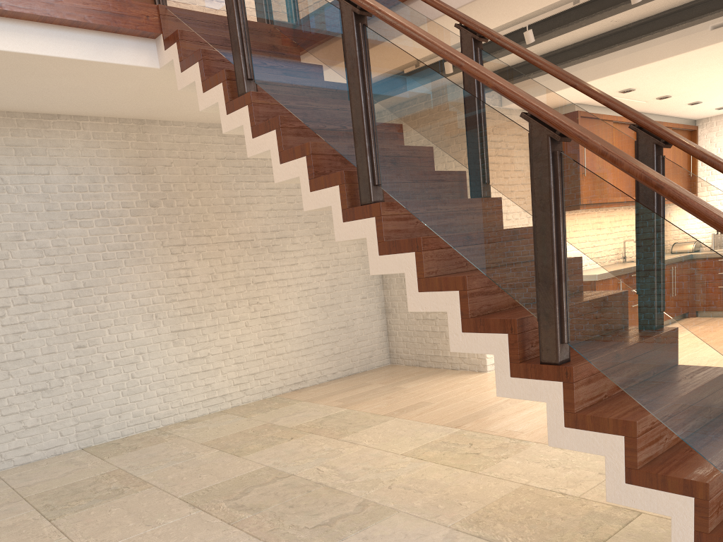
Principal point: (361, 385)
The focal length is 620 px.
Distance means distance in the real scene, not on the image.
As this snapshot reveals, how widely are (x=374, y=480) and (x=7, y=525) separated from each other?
93.0 inches

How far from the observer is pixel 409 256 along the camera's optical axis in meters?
2.95

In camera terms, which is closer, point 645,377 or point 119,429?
point 645,377

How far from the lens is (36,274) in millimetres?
5191

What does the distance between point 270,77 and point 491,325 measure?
2.03 m

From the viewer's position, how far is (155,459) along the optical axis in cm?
500

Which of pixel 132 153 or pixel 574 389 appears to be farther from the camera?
pixel 132 153

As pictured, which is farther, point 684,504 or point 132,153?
point 132,153

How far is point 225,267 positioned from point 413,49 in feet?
10.4

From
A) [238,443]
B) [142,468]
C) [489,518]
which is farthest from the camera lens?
[238,443]

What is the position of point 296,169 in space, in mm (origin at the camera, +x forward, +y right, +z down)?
(3440, -361, -1208)

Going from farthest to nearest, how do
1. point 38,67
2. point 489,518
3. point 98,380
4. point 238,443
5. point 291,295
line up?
point 291,295 > point 98,380 > point 238,443 > point 38,67 > point 489,518

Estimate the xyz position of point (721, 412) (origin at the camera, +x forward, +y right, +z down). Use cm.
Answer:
(210, 123, 9)

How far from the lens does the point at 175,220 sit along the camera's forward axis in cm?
595

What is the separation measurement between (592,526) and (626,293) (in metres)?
1.33

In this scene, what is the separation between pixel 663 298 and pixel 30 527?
376cm

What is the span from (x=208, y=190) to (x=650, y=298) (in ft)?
16.4

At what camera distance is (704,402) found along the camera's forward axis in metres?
2.13

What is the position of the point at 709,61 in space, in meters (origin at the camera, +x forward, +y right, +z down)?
(5.60, 3.17, -2.96)

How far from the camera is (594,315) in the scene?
2.37m

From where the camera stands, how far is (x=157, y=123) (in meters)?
5.75

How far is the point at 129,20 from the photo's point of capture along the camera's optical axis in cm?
406

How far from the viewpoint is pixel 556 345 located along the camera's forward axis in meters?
2.47
